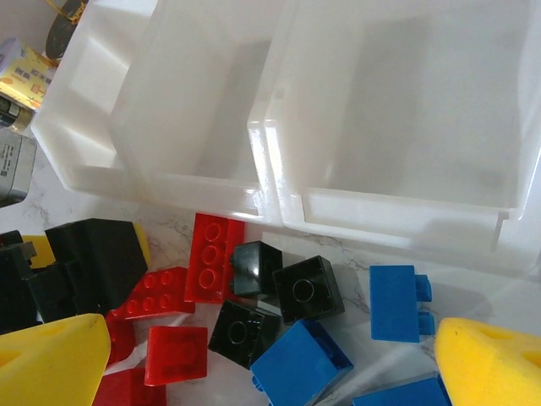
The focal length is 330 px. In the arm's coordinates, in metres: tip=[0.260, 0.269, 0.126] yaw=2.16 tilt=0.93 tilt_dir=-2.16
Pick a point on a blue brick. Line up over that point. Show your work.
Blue brick: at (425, 392)
Spot straight below the gripper: (365, 341)
Gap right in the image ≈ 0.031 m
Gap up in the image ≈ -0.021 m
Image right, in the arm's axes = (cos(yaw), sin(yaw)) = (cos(2.16), sin(2.16)) = (-0.556, 0.831)
Image up, in the arm's axes = (-sin(yaw), cos(yaw)) = (-0.831, -0.556)
Move = gap right × image right + gap up × image up = 0.031 × (-0.556, 0.831) + (-0.021) × (-0.831, -0.556) = (0.000, 0.037) m
New position = tip + move = (0.260, 0.269) + (0.000, 0.037) = (0.260, 0.306) m
Length of the move = √(0.000² + 0.037²) = 0.037 m
Lined up before moving (within 0.02 m)? 0.037 ≥ 0.02, so no
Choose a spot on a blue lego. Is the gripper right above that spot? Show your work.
Blue lego: at (397, 289)
Spot straight below the gripper: (365, 341)
Gap right in the image ≈ 0.027 m
Gap up in the image ≈ 0.020 m
Image right, in the arm's axes = (cos(yaw), sin(yaw)) = (cos(2.16), sin(2.16)) = (-0.556, 0.831)
Image up, in the arm's axes = (-sin(yaw), cos(yaw)) = (-0.831, -0.556)
Move = gap right × image right + gap up × image up = 0.027 × (-0.556, 0.831) + 0.020 × (-0.831, -0.556) = (-0.032, 0.011) m
New position = tip + move = (0.260, 0.269) + (-0.032, 0.011) = (0.228, 0.280) m
Length of the move = √((-0.032)² + 0.011²) = 0.034 m
Lined up (within 0.02 m)? 0.034 ≥ 0.02, so no
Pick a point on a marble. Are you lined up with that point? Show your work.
Marble: at (483, 295)
Spot straight below the gripper: (365, 341)
Gap right in the image ≈ 0.061 m
Gap up in the image ≈ 0.022 m
Image right, in the arm's axes = (cos(yaw), sin(yaw)) = (cos(2.16), sin(2.16)) = (-0.556, 0.831)
Image up, in the arm's axes = (-sin(yaw), cos(yaw)) = (-0.831, -0.556)
Move = gap right × image right + gap up × image up = 0.061 × (-0.556, 0.831) + 0.022 × (-0.831, -0.556) = (-0.052, 0.038) m
New position = tip + move = (0.260, 0.269) + (-0.052, 0.038) = (0.208, 0.307) m
Length of the move = √((-0.052)² + 0.038²) = 0.064 m
Lined up (within 0.02 m)? 0.064 ≥ 0.02, so no
